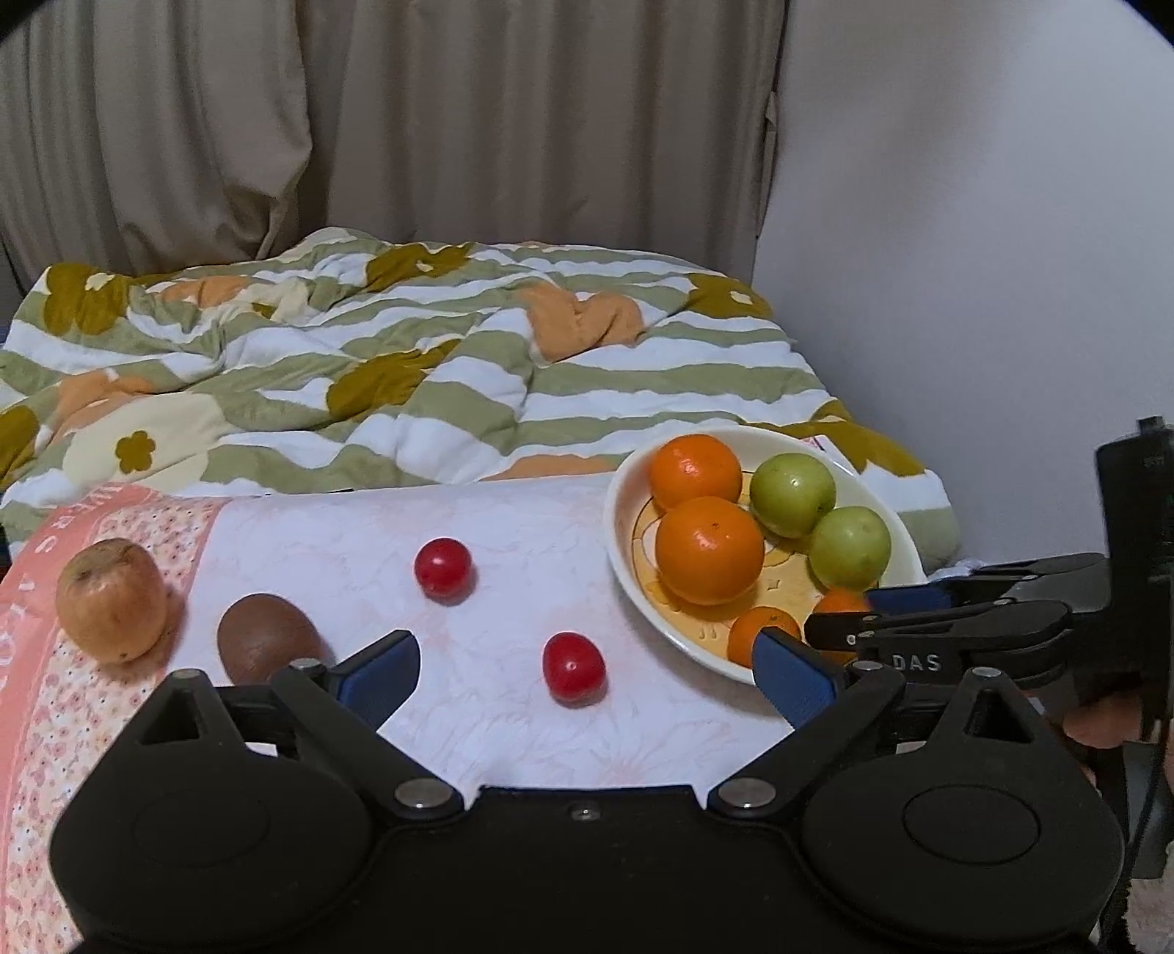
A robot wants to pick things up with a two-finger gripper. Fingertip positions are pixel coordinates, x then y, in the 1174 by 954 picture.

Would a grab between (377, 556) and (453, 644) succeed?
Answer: No

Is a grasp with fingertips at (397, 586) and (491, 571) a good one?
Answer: Yes

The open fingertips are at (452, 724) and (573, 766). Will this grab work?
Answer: No

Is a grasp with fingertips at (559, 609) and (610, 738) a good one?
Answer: Yes

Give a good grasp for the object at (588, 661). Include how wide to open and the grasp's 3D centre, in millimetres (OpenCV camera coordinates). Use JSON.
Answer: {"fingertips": [[522, 665], [624, 682]], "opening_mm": 51, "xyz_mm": [-7, 80, 261]}

